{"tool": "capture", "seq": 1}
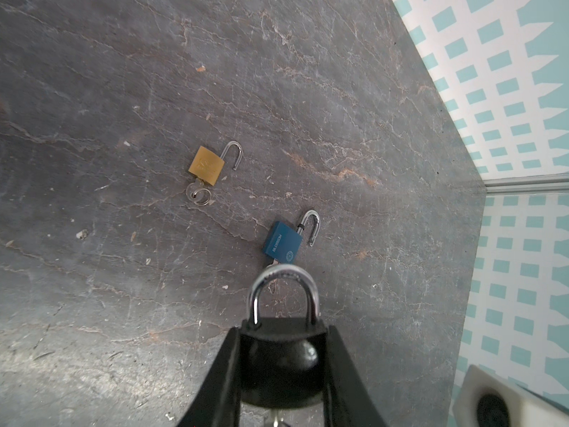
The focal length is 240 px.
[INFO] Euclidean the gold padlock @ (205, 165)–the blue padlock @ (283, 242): 4.1 inches.
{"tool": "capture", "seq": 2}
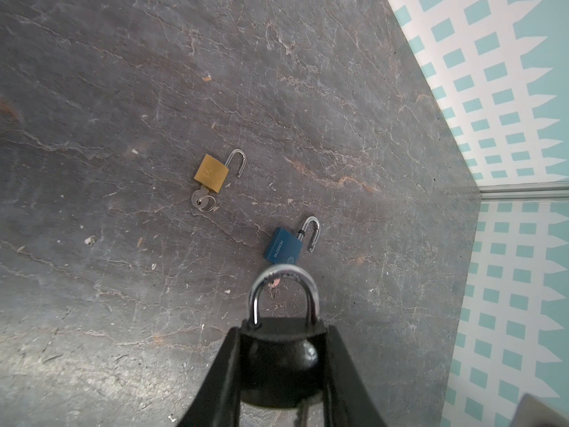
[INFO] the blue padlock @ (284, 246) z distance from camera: 10.0 inches.
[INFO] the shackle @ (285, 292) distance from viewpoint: 10.8 inches.
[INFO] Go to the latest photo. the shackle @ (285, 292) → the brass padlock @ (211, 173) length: 5.9 inches.
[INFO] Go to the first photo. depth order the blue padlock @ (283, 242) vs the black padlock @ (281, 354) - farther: The blue padlock.
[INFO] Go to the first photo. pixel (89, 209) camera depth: 6.5 inches.
